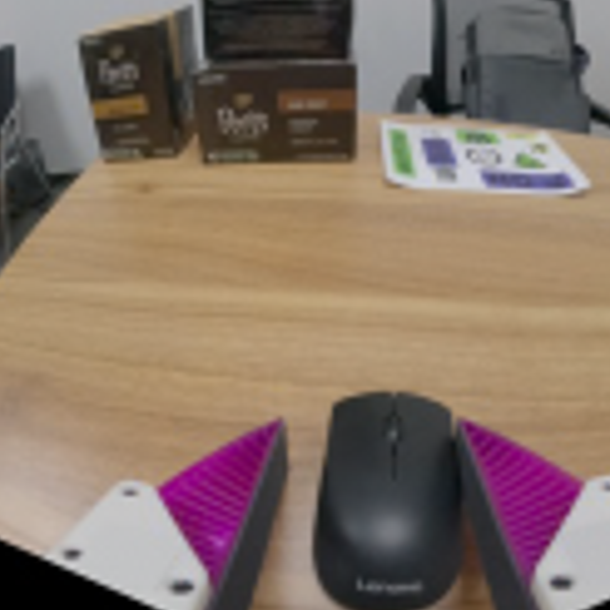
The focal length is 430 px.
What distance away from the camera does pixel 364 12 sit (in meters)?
1.245

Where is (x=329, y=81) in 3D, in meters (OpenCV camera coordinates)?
(0.016, -0.187, 0.331)

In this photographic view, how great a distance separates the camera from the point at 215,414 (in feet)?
0.720

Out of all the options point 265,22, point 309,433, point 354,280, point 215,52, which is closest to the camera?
point 309,433

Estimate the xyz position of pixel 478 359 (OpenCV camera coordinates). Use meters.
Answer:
(0.096, 0.032, 0.229)

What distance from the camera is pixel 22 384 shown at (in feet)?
0.765

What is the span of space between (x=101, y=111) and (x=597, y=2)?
1.643 m

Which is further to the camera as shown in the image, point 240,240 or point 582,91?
point 582,91

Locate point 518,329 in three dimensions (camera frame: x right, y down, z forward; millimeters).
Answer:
(127, 17, 239)

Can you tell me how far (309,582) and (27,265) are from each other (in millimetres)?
322

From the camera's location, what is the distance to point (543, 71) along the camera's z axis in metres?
0.819

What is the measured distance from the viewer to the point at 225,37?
319 millimetres

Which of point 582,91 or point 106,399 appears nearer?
point 106,399

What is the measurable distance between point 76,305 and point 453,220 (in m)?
0.289

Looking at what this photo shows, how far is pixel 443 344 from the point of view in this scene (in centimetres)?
23.8

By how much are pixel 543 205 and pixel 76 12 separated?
6.263ft

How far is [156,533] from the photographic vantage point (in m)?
0.090

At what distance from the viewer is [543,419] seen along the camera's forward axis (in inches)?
7.79

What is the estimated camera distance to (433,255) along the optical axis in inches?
11.43

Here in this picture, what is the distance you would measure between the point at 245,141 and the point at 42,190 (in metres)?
1.814

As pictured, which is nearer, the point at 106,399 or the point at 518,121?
the point at 106,399

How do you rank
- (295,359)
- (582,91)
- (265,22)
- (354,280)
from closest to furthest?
(295,359)
(354,280)
(265,22)
(582,91)

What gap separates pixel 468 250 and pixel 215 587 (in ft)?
0.896
